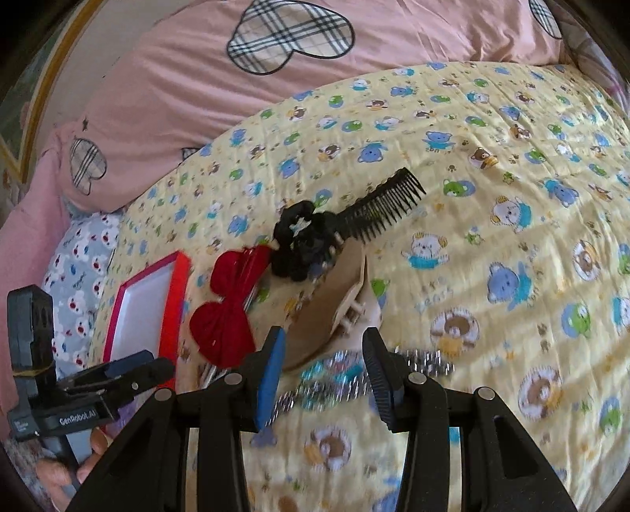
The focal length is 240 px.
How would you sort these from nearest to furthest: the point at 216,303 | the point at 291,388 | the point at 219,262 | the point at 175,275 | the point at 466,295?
1. the point at 466,295
2. the point at 291,388
3. the point at 216,303
4. the point at 219,262
5. the point at 175,275

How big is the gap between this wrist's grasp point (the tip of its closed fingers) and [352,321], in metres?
0.03

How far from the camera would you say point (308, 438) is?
0.13 metres

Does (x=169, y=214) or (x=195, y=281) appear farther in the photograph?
(x=169, y=214)

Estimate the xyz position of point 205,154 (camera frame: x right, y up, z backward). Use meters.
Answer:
(-0.217, 0.220, -0.385)

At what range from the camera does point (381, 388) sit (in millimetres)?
82

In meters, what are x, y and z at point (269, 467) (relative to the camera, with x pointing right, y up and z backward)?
(-0.036, -0.142, -0.129)

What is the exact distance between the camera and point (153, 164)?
16.65 inches

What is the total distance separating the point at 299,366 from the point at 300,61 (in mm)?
427

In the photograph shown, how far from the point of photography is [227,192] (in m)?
0.35

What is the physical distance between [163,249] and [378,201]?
37.6 centimetres

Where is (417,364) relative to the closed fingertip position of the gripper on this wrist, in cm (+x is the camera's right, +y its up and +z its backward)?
(5.8, -2.1, -0.2)

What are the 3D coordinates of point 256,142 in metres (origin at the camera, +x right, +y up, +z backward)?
(-0.103, 0.207, -0.344)

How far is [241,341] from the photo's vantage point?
202 millimetres

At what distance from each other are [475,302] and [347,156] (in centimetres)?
21.1

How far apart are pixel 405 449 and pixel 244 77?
0.51 meters

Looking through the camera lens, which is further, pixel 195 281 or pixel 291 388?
pixel 195 281

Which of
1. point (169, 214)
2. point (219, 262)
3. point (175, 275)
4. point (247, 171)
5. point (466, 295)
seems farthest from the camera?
point (169, 214)

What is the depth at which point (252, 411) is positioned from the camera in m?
0.07

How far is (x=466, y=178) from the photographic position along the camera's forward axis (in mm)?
174

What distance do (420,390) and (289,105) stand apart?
41.1 cm

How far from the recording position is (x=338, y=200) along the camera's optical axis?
0.25m

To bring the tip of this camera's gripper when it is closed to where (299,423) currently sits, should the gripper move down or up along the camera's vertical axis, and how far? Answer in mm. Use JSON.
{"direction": "down", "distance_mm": 68}

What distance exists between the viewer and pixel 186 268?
0.31 metres

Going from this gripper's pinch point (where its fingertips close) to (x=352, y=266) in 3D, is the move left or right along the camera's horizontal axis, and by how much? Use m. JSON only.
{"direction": "right", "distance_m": 0.022}

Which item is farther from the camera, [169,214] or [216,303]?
[169,214]

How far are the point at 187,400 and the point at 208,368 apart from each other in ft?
0.56
